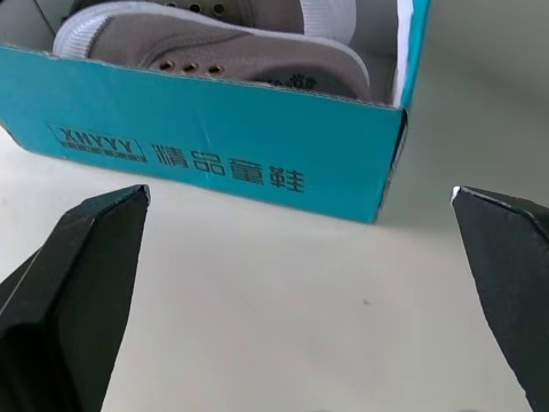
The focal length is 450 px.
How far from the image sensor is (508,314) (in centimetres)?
8.3

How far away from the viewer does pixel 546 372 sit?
0.240ft

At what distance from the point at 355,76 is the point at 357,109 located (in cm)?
4.6

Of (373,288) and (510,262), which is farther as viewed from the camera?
(373,288)

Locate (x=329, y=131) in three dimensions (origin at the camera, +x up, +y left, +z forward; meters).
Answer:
(0.031, -0.022, 0.182)

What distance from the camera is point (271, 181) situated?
225 mm

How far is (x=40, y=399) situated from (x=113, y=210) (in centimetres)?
3.2

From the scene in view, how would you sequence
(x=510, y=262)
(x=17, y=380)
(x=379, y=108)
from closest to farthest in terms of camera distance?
(x=17, y=380) < (x=510, y=262) < (x=379, y=108)

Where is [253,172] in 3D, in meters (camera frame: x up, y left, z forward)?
(0.017, 0.011, 0.223)

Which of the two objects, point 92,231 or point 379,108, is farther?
point 379,108

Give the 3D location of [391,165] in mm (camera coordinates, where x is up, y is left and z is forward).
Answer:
(17, -50, 192)

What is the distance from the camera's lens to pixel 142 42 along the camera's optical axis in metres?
0.209

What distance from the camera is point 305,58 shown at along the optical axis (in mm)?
207

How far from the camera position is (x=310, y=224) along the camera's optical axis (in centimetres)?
23.5

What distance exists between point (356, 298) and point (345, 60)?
0.111m

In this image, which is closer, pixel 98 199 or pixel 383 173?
pixel 98 199

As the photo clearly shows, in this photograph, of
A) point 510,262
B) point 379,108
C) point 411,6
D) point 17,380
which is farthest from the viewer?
point 411,6

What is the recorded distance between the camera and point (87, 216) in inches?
3.01

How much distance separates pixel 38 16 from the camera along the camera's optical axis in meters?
0.252

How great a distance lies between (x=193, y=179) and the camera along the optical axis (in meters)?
0.244

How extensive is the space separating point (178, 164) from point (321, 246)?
0.279 feet
